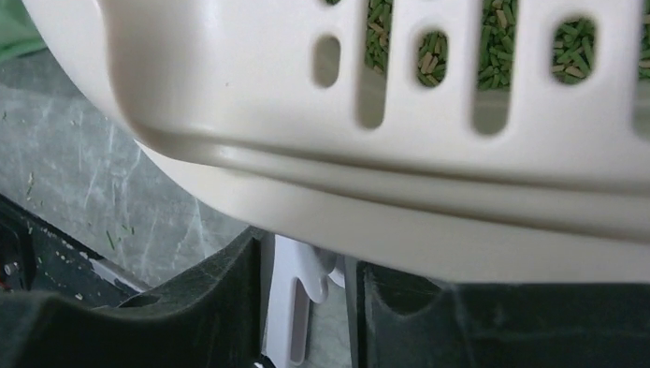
Between the surface at (159, 221) and the surface at (31, 223), how much farther out is the latter? Roughly is fine.
approximately 109 millimetres

If you stretched a string from the surface at (291, 329) straight to the surface at (79, 223), how long would it be? Roughly is fine.
approximately 206 millimetres

How far are the surface at (78, 102) and the surface at (159, 221) from each other? Roughly is fine.
approximately 102 millimetres

quick q: the surface at (627, 290) under 20 millimetres from the cam?
no

which of the surface at (78, 102) and the surface at (291, 329) does the camera see from farther away
the surface at (78, 102)

Compare the surface at (79, 223) with the surface at (380, 312): which one is closer to the camera?
the surface at (380, 312)

The surface at (380, 312) from the surface at (31, 223), distance? Roughly is fine.
approximately 384 millimetres

